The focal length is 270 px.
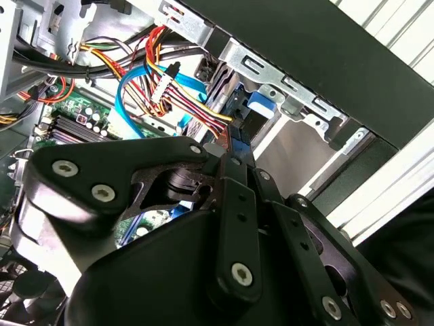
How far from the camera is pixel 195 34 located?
0.431 feet

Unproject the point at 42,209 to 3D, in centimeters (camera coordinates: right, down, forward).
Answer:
(-4.5, 1.2, 6.8)

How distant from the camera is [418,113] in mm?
148

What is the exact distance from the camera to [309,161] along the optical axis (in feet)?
0.734

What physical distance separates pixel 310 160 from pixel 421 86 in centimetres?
9.6

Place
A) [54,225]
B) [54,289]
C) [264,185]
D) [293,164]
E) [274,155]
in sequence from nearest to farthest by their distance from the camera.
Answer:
[54,225] < [264,185] < [293,164] < [274,155] < [54,289]

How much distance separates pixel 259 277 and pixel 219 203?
0.029 meters

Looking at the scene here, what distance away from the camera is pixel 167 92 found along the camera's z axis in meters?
0.158

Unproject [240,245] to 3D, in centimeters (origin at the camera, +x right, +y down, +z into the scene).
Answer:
(0.7, 2.3, 7.3)

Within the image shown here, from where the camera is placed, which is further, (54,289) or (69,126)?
(54,289)

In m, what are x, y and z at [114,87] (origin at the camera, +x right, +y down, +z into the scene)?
(-0.117, -0.085, 0.307)

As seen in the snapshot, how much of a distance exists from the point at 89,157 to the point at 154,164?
21mm

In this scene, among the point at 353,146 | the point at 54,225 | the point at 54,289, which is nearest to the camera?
the point at 54,225

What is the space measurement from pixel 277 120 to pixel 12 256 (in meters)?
0.384

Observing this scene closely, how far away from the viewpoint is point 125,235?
1.360 feet

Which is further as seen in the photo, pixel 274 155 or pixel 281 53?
pixel 274 155

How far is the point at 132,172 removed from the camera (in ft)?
0.273

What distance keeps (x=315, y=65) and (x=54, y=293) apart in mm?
395

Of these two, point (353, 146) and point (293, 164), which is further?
point (293, 164)

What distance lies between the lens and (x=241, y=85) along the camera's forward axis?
0.168 metres

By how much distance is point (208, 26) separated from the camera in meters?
0.130

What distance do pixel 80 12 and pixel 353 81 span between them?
21.8 cm

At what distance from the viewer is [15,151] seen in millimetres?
313
